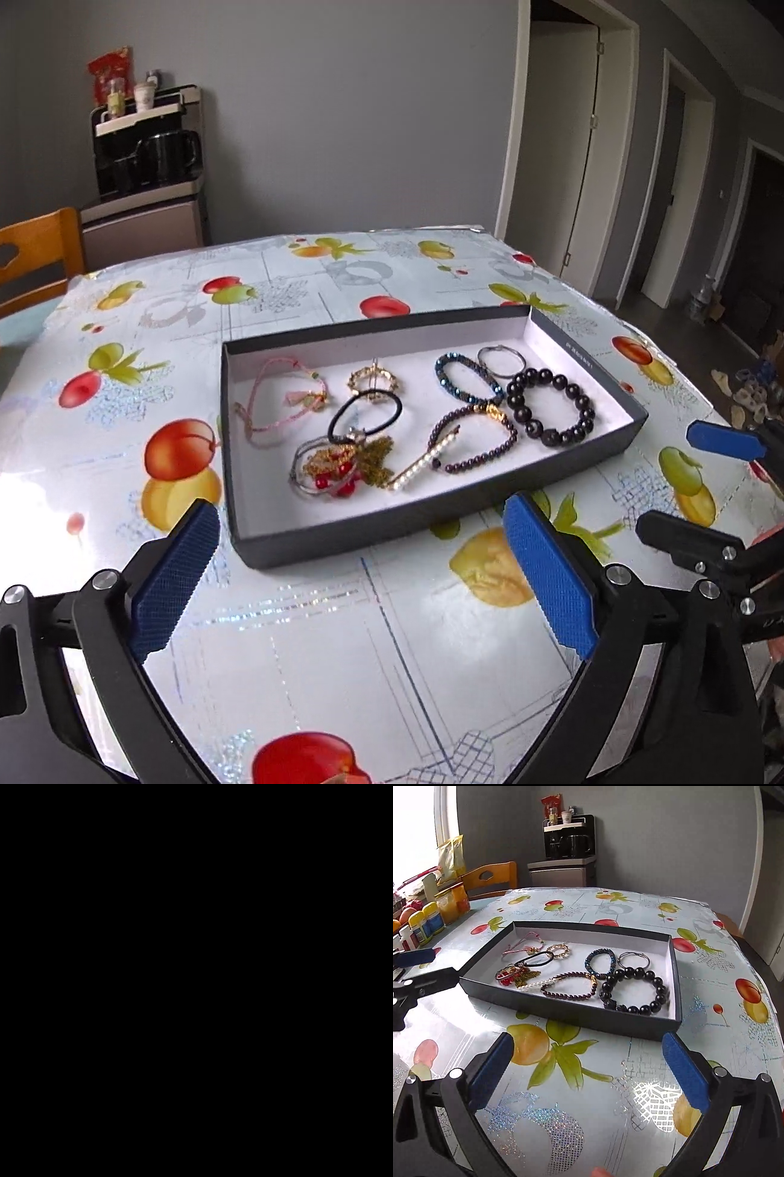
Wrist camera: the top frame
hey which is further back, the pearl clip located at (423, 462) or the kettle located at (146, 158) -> The kettle.
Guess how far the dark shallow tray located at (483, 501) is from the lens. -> Approximately 206 mm.
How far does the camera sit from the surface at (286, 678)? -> Approximately 132 mm.
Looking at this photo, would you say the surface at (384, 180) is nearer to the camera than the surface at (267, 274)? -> No.
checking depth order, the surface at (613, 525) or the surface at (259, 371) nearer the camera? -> The surface at (613, 525).
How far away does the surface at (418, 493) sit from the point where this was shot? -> Approximately 222 mm.
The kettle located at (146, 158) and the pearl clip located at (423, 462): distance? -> Approximately 1223 mm.
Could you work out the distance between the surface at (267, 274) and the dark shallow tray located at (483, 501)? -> Approximately 400 mm.
